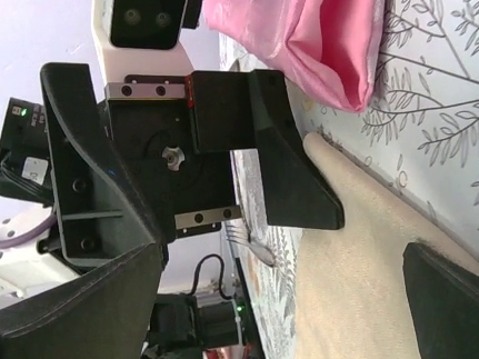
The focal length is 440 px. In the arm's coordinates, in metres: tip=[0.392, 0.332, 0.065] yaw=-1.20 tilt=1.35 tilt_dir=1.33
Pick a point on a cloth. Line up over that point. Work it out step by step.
Cloth: pixel (310, 19)
Spot straight below the gripper: (410, 239)
Error right in the image ≈ -0.028 m
Error up in the image ≈ 0.078 m
Image right, in the arm's axes = (cos(yaw), sin(yaw)) = (cos(-1.20), sin(-1.20)) = (0.362, -0.932)
Image up, in the arm's axes = (-sin(yaw), cos(yaw)) = (0.932, 0.362)
Move = error right · image right + error up · image up = -0.028 · (0.362, -0.932) + 0.078 · (0.932, 0.362) = (0.063, 0.054) m
Target = tip + move = (0.392, 0.332) + (0.063, 0.054) = (0.455, 0.386) m
Length of the move = √(0.063² + 0.054²) = 0.083 m
Lined up before the move (within 0.02 m)? 0.083 ≥ 0.02, so no
